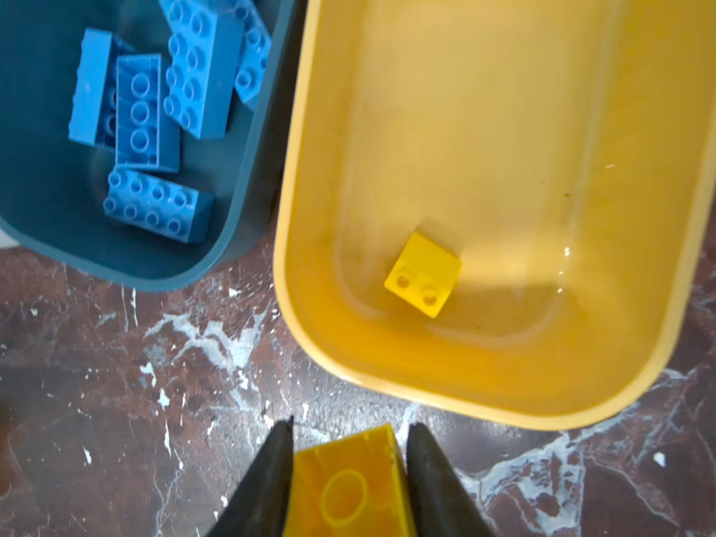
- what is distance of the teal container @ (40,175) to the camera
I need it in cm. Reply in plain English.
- The camera sees the teal container @ (40,175) at a depth of 20 centimeters.
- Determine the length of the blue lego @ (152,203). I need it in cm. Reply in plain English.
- Measured end to end, the blue lego @ (152,203) is approximately 7 centimeters.
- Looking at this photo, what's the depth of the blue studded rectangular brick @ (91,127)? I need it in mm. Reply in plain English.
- From the lens, the blue studded rectangular brick @ (91,127) is about 199 millimeters away.
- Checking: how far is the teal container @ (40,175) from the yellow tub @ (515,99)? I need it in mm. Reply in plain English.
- The vector from the teal container @ (40,175) to the yellow tub @ (515,99) has a length of 290 millimeters.
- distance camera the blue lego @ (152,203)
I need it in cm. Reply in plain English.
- The z-distance from the camera to the blue lego @ (152,203) is 21 centimeters.
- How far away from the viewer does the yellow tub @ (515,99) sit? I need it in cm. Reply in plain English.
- Measured from the camera, the yellow tub @ (515,99) is 18 centimeters away.
